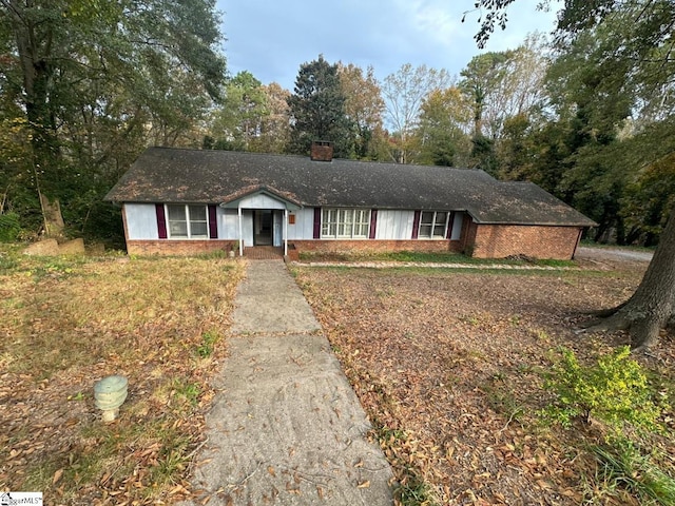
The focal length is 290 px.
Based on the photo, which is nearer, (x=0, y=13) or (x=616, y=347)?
(x=616, y=347)

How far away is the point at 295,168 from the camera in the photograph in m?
15.8

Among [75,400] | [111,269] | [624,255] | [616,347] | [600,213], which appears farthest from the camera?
[600,213]

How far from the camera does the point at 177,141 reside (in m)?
25.6

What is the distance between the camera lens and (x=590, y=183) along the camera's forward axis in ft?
58.1

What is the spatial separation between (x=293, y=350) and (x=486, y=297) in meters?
6.04

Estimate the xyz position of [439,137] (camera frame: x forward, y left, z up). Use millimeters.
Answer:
(27703, -9659, 10961)

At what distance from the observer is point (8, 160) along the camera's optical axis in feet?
34.2

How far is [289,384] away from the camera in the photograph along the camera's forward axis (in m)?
4.08

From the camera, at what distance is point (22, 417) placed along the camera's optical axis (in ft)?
10.7

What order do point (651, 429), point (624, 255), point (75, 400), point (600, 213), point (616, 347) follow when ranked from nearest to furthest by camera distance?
point (651, 429)
point (75, 400)
point (616, 347)
point (624, 255)
point (600, 213)

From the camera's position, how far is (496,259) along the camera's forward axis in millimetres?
14242

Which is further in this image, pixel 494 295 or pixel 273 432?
pixel 494 295

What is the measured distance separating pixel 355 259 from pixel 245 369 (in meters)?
9.15

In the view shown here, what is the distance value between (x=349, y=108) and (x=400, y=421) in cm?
3363

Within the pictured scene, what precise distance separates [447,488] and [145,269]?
9515 millimetres

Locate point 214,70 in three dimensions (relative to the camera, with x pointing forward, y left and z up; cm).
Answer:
(1416, 596, 887)

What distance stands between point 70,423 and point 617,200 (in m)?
29.4

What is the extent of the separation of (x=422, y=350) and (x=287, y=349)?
2380mm

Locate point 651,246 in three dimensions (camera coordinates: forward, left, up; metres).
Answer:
(22.20, -23.87, 0.52)

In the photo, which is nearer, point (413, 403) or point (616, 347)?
point (413, 403)

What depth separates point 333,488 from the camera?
2.67 m

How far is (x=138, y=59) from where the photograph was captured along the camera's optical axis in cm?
1171
